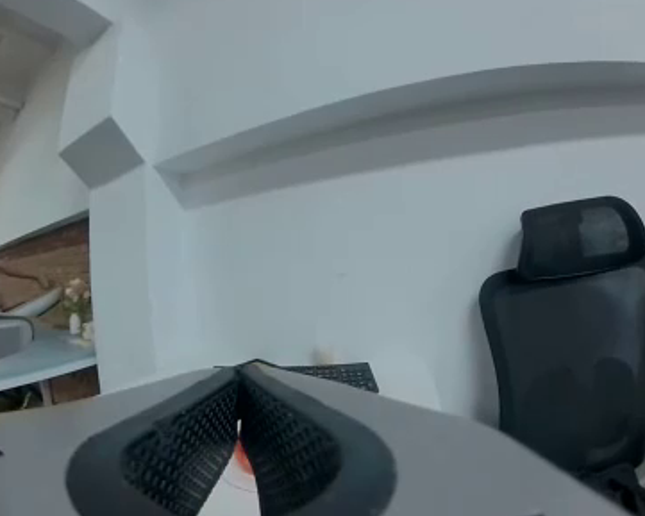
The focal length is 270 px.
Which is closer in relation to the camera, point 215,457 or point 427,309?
point 215,457

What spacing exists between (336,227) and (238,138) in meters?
0.415

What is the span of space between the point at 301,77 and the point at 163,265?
0.777 meters

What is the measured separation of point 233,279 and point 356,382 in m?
0.523

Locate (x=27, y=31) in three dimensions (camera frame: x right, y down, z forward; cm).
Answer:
(-254.5, -215.2, 100.1)

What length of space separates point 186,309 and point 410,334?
78.0cm

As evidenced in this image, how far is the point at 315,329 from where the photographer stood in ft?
2.812

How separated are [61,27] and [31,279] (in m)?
2.005

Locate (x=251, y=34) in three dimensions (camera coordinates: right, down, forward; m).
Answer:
(-0.192, -0.749, 0.717)

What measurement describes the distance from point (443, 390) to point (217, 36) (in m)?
1.379

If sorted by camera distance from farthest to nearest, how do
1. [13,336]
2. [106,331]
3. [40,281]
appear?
[40,281] → [106,331] → [13,336]

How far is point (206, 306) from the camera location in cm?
94.7

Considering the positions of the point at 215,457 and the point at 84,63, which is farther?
the point at 84,63

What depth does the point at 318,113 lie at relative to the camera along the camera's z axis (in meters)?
0.711

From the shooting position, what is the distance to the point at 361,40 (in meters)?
0.642

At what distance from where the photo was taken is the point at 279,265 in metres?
0.882

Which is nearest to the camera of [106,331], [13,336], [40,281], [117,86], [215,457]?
[215,457]

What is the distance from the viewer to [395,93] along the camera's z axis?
0.665 m

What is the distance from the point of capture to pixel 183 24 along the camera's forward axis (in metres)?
0.786

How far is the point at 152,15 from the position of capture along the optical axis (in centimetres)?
83.7

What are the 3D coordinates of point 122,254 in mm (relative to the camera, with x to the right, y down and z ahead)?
(-735, -1, 826)

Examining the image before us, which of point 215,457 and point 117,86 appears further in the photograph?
point 117,86

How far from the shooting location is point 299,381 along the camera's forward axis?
0.099 m
